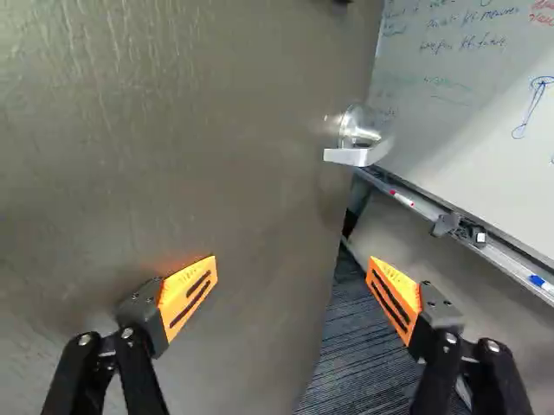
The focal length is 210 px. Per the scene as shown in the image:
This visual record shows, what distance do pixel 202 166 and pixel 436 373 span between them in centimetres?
20.5

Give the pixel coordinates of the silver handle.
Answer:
(355, 154)

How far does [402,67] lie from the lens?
82.5 centimetres

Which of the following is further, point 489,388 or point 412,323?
point 412,323

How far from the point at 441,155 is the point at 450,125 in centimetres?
9.7

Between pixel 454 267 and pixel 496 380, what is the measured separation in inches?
39.28

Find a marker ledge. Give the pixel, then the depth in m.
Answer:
(493, 246), 0.601 m

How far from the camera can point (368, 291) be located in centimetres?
126.2

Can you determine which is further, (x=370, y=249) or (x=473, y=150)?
(x=370, y=249)

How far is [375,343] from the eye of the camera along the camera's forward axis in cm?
101.3

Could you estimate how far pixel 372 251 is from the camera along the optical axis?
4.430ft

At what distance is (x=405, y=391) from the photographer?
0.856 metres

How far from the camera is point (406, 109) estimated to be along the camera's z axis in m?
0.837

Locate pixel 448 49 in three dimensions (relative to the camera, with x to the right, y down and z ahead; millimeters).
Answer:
(528, -535, 645)

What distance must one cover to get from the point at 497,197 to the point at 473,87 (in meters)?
0.334

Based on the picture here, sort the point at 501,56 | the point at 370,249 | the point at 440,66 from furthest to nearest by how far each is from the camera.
1. the point at 370,249
2. the point at 440,66
3. the point at 501,56

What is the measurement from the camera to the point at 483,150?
60.0 centimetres

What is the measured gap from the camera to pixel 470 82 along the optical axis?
0.603m

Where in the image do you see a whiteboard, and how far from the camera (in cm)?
(467, 104), 62.2 cm

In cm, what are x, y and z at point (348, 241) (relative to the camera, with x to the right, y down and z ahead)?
(47.9, 19.8, 155.9)
